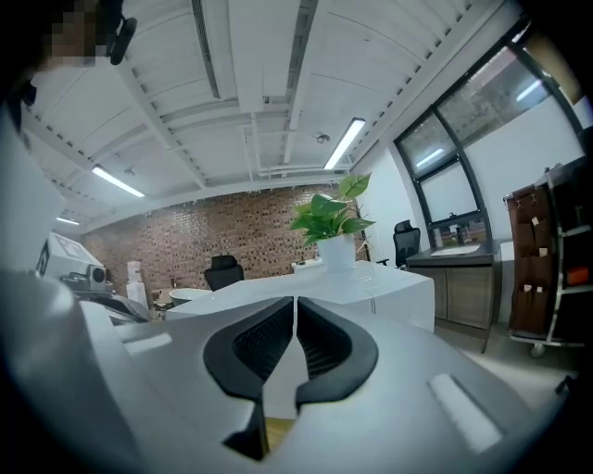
Q: I'd like the distance from the camera to point (423, 268). (in metres) Tell me briefly.
A: In camera coordinates, point (423, 268) has a depth of 0.97m.
Q: Along the viewing direction, how far away is the plant? (in metres) Tell me briefly.
A: The z-distance from the camera to the plant is 0.33m.
Q: In this picture, how far from the camera is point (263, 255)? (in metres) Tell me briefly.
A: The distance from the camera to point (263, 255) is 2.69m.
Q: Estimate the distance between the camera and the table at (371, 282). (in metres) Use a full sentence.
A: The picture puts the table at (371, 282) at a depth of 0.19m.
